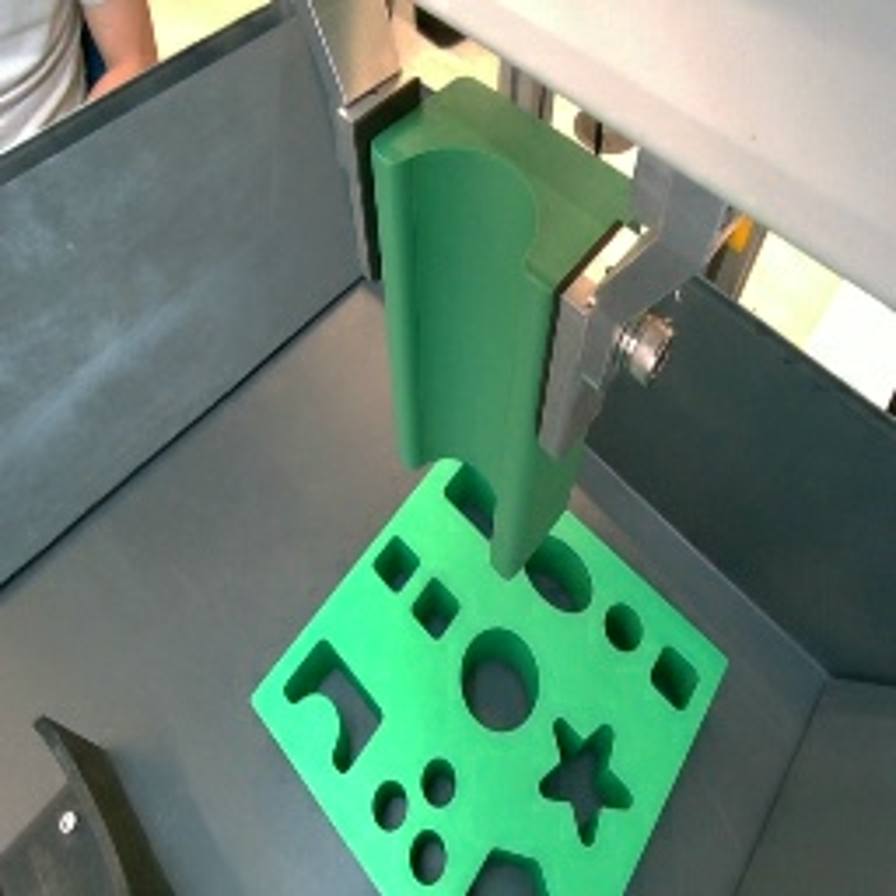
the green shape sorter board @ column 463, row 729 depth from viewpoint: 0.36m.
